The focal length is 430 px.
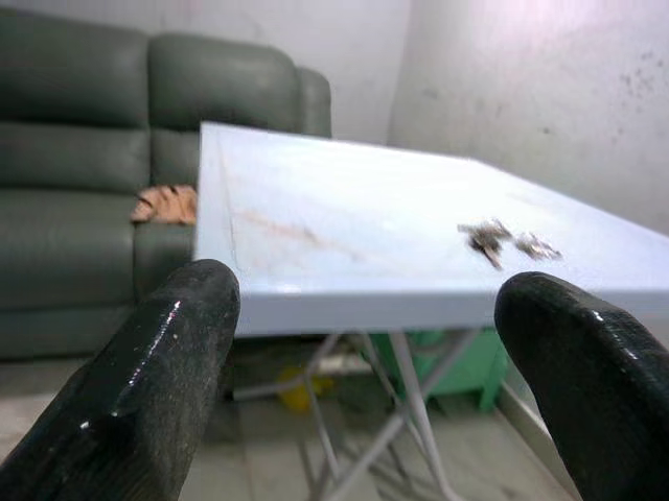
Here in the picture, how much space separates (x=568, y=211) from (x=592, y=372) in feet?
2.474

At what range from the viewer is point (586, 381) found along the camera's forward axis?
0.072 meters

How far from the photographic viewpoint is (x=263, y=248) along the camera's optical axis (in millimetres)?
406

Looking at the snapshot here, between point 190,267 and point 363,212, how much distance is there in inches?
18.72

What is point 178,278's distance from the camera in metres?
0.086

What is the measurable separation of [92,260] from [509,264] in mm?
926

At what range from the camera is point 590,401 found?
71 mm

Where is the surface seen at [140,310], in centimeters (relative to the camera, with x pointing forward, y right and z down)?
(7.3, -3.4, 1.1)

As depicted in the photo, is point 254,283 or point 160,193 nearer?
point 254,283

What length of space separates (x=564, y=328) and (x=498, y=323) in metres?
0.025

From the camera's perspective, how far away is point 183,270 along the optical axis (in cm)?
9.1

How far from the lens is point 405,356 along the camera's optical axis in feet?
2.251

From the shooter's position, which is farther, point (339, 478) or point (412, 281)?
point (339, 478)

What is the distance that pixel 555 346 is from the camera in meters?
0.081

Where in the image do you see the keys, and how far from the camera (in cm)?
(486, 236), 53.5 cm

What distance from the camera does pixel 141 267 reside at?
1029mm

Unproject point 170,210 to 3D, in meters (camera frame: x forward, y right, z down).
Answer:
(1.151, -0.460, -0.102)

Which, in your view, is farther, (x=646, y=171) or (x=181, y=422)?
(x=646, y=171)
